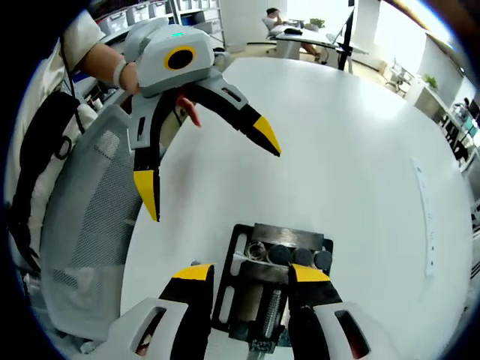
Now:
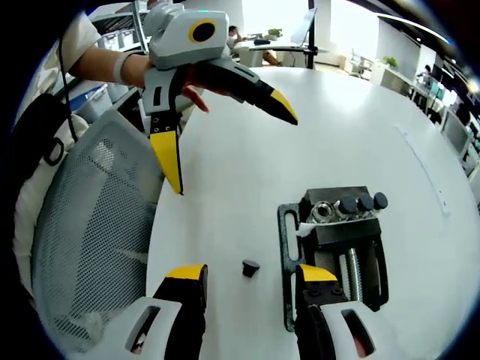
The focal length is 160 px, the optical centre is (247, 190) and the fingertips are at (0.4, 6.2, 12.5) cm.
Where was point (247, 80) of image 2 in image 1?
[232, 105]
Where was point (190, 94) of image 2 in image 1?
[185, 105]
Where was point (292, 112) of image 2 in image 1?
[274, 144]
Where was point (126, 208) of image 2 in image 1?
[125, 187]
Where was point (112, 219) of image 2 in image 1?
[112, 196]
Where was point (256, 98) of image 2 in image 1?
[240, 124]
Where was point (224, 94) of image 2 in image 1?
[214, 112]
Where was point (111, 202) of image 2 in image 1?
[112, 183]
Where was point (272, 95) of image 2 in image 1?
[255, 125]
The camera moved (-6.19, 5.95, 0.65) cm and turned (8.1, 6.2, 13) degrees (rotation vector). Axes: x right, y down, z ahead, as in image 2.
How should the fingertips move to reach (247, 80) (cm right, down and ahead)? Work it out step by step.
Same point in image 1: (232, 105)
Lens distortion: too large to triangulate
Estimated depth ≈ 15.0 cm
Right of the camera ≈ 0.1 cm
Down from the camera ≈ -12.5 cm
Offset = (right, down, depth) - fingertips = (0.1, -12.5, 15.0) - (0.4, 6.2, 12.5) = (-0.3, -18.7, 2.5) cm
If I closed now, would that point be between the fingertips? no
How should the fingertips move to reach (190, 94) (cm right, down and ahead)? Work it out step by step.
Same point in image 1: (185, 105)
Lens distortion: too large to triangulate
Estimated depth ≈ 19.2 cm
Right of the camera ≈ -8.2 cm
Down from the camera ≈ -14.0 cm
Offset = (right, down, depth) - fingertips = (-8.2, -14.0, 19.2) - (0.4, 6.2, 12.5) = (-8.6, -20.2, 6.7) cm
If I closed now, would that point be between the fingertips? no
